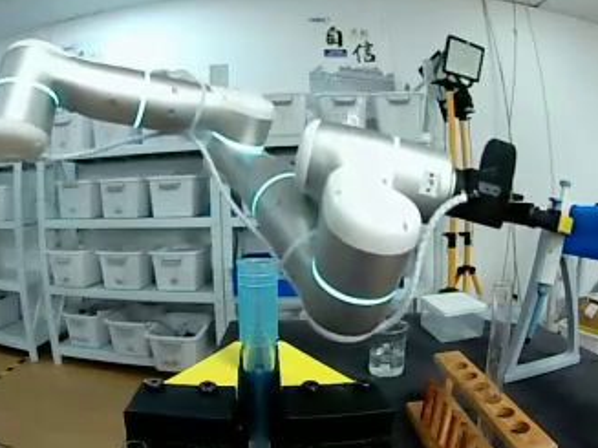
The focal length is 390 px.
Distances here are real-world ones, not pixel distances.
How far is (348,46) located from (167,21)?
1362mm

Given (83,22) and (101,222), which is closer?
(101,222)

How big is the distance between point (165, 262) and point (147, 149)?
0.65 meters

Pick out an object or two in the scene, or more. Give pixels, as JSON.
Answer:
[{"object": "beaker", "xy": [386, 350]}]

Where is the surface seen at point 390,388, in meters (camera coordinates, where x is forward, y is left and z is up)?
(0.543, -0.144, -0.252)

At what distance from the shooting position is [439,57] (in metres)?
1.72

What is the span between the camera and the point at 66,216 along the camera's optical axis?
6.890 feet

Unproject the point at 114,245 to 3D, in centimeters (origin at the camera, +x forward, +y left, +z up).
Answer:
(246.4, 127.7, -16.3)

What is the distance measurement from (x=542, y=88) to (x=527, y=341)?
9.530 ft

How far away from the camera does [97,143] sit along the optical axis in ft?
6.68

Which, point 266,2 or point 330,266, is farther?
point 266,2

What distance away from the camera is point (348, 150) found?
44.5cm

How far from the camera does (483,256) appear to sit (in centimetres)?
257.5

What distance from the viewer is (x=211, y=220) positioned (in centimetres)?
202.7

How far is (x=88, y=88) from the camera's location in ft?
1.62

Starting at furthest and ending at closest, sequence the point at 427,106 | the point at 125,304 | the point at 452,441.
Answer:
the point at 125,304
the point at 427,106
the point at 452,441

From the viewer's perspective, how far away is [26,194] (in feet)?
7.13

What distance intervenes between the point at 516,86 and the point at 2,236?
14.055 feet
